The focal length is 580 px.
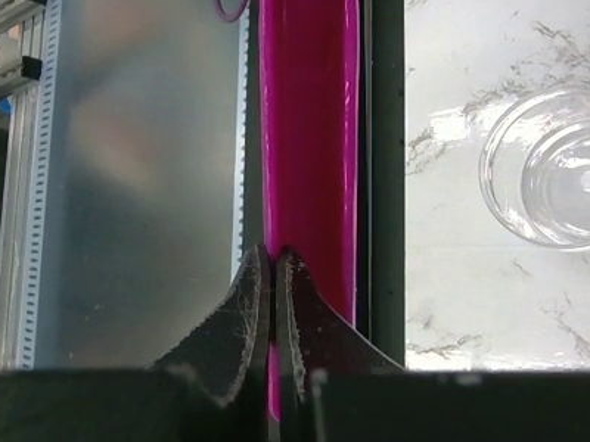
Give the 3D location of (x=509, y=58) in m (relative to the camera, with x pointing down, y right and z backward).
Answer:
(-0.105, 0.138, -0.366)

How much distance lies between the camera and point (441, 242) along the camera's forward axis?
388 millimetres

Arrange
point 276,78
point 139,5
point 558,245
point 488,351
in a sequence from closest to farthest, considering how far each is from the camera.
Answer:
point 276,78, point 558,245, point 488,351, point 139,5

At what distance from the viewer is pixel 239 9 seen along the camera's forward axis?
1.706ft

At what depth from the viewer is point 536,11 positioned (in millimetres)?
357

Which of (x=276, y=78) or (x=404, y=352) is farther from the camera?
(x=404, y=352)

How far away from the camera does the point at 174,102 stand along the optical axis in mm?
580

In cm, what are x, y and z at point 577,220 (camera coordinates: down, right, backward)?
(-0.1, 16.3, -33.6)

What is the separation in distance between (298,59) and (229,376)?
0.075 metres

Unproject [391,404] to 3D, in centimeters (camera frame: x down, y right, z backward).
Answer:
(1.1, 0.6, -3.4)

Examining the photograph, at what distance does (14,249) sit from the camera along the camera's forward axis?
0.780m

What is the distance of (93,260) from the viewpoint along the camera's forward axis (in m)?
0.652

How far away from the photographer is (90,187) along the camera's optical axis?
66.8cm

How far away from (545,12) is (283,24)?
0.292 meters

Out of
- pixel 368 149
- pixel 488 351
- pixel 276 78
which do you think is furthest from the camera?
pixel 368 149

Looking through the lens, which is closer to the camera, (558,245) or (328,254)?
(328,254)

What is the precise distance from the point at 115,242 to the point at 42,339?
0.187 m

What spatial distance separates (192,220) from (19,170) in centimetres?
37.7

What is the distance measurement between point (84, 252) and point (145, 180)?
5.25 inches

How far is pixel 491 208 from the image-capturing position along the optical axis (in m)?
0.368

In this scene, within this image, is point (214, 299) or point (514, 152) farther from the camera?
point (214, 299)

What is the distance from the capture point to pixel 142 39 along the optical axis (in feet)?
2.054

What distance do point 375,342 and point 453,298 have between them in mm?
71
